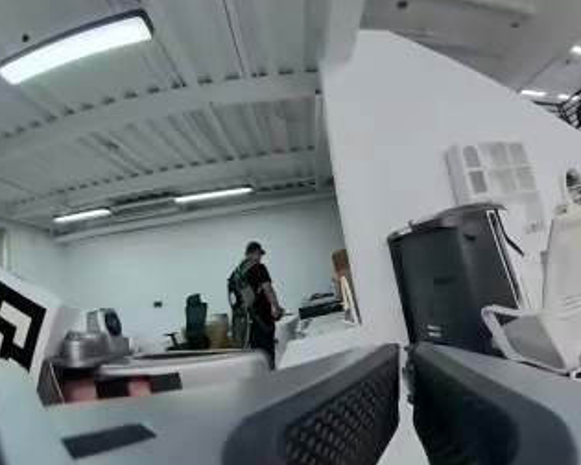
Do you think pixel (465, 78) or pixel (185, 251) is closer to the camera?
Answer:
Pixel (465, 78)
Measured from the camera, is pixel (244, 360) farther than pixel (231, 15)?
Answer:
No
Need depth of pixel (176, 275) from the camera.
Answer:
5.28 m
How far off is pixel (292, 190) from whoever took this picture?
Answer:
5.15 m
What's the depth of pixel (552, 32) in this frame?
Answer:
3.31 m
